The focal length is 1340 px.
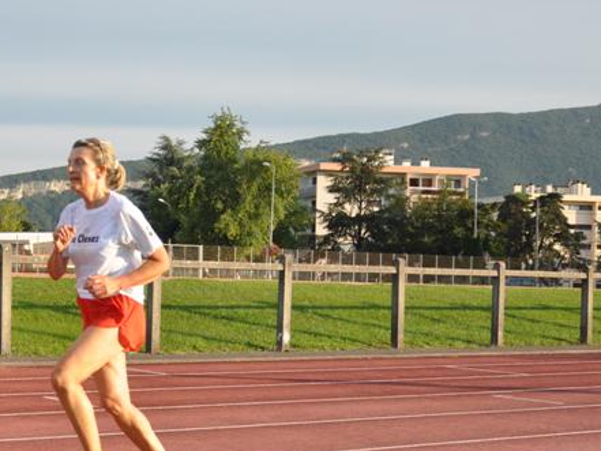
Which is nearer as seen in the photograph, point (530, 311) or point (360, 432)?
point (360, 432)

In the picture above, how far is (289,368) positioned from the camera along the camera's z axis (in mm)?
18436

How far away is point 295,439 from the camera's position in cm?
1057

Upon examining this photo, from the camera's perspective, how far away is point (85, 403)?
6735 mm

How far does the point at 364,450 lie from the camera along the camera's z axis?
33.5 feet

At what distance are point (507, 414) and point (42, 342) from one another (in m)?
8.53

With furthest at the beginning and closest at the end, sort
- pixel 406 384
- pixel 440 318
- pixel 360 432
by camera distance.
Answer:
pixel 440 318 → pixel 406 384 → pixel 360 432

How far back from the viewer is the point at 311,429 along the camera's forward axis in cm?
1125

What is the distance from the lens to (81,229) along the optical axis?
679 centimetres

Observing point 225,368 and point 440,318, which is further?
point 440,318

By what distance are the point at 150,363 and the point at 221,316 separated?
557 cm

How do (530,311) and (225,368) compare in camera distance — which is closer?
(225,368)

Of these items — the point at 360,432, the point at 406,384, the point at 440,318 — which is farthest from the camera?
the point at 440,318

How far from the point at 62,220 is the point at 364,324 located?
18.4 metres

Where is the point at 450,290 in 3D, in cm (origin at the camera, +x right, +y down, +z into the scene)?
(383, 169, 3500)

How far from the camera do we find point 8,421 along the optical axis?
1115 centimetres

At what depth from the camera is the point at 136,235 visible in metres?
6.75

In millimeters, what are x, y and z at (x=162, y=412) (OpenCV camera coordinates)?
(-1259, 1714, 12209)

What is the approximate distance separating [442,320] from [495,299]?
1736 millimetres

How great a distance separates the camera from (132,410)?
23.1 ft

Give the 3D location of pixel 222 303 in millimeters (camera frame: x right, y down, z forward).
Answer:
(-1462, 1465, 25284)

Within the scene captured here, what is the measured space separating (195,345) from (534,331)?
29.8 feet

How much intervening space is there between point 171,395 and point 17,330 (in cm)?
701
